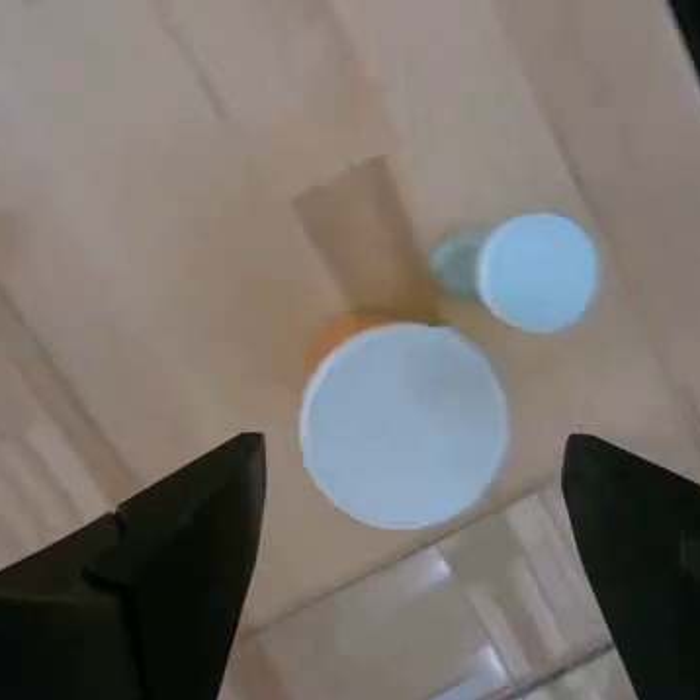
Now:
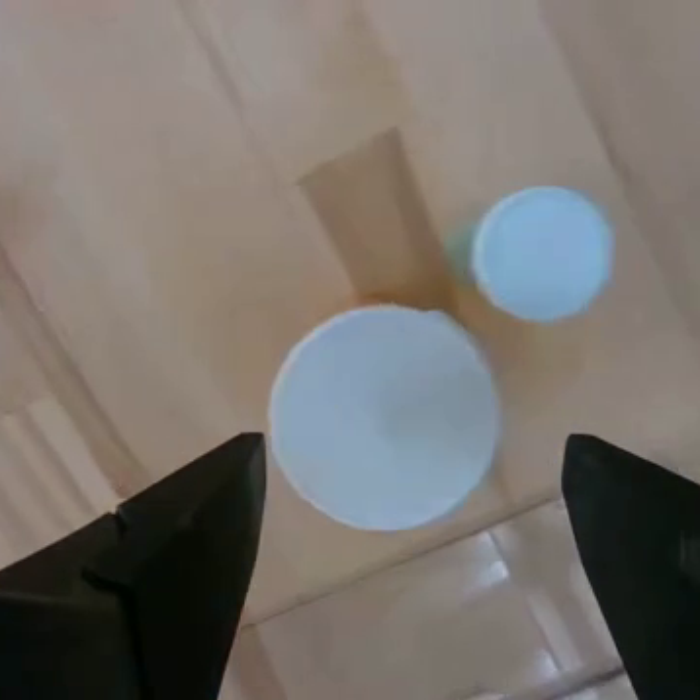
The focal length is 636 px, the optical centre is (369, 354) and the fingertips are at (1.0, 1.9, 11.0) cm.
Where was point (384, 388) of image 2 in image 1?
[406, 400]
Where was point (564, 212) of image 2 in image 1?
[559, 236]
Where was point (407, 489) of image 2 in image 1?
[427, 491]
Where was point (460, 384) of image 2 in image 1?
[472, 393]
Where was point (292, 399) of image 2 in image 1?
[324, 415]
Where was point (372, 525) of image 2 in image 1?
[388, 524]
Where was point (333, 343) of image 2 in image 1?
[361, 360]
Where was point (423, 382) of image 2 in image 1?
[441, 393]
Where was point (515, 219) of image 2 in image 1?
[514, 243]
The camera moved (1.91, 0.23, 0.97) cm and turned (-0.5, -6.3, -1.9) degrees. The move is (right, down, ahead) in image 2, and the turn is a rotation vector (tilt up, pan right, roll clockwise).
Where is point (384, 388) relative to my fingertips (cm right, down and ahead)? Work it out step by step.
Same point in image 1: (406, 400)
Lens distortion: small
Corrected for the turn = (406, 400) rotated by (0.5, 6.3, 1.9) degrees = (475, 397)
Shift in x = 475 - 384 = 91 px
Pixels from centre = 475 - 369 = 106 px
Depth = (focal length × move right - pixels from centre × move ahead) / shift = (636 × 1.91 - 106 × 0.97) / 91 = (1214.76 - 102.82) / 91 = 1111.94 / 91 = 12.2 cm
Right of the camera = (x - centre x) × depth / focal length = (384 - 369) × 12.2 / 636 = 0.3 cm
Down from the camera = (y - centre y) × depth / focal length = (388 - 354) × 12.2 / 636 = 0.7 cm
From the fingertips = (right, down, depth) - fingertips = (0.3, 0.7, 12.2) - (1.0, 1.9, 11.0) = (-0.7, -1.2, 1.2) cm
If I closed now, would that point be between the fingertips? no
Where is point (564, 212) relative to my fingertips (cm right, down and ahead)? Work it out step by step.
Same point in image 1: (559, 236)
Lens distortion: small
Corrected for the turn = (559, 236) rotated by (0.5, 6.3, 1.9) degrees = (643, 233)
Shift in x = 643 - 564 = 79 px
Pixels from centre = 643 - 369 = 274 px
Depth = (focal length × move right - pixels from centre × move ahead) / shift = (636 × 1.91 - 274 × 0.97) / 79 = (1214.76 - 265.78) / 79 = 948.98 / 79 = 12.0 cm
Right of the camera = (x - centre x) × depth / focal length = (564 - 369) × 12.0 / 636 = 3.7 cm
Down from the camera = (y - centre y) × depth / focal length = (212 - 354) × 12.0 / 636 = -2.7 cm
From the fingertips = (right, down, depth) - fingertips = (3.7, -2.7, 12.0) - (1.0, 1.9, 11.0) = (2.7, -4.6, 1.0) cm
If I closed now, would that point be between the fingertips? no
